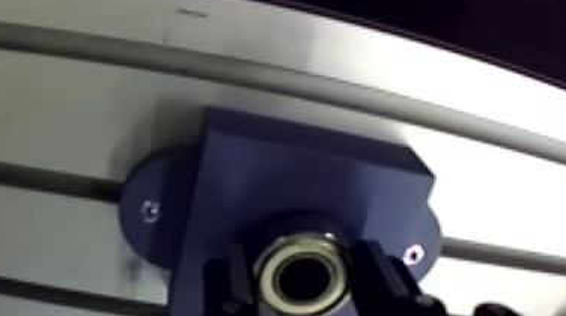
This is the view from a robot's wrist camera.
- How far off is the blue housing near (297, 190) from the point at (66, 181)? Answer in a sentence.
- The Euclidean distance from the point at (66, 181) to the blue housing near (297, 190) measures 8.4 cm.
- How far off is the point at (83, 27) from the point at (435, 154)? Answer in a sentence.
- The Euclidean distance from the point at (435, 154) to the point at (83, 27) measures 13.0 cm.
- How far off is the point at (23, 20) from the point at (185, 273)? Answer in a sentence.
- The Euclidean distance from the point at (185, 273) to the point at (23, 20) measures 9.8 cm.
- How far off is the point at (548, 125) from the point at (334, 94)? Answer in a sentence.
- The Euclidean distance from the point at (334, 94) to the point at (548, 125) measures 8.7 cm.
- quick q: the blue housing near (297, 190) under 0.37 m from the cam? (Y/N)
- Y
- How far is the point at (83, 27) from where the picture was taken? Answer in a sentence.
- Relative to the camera, the point at (83, 27) sits at a depth of 17.2 cm.
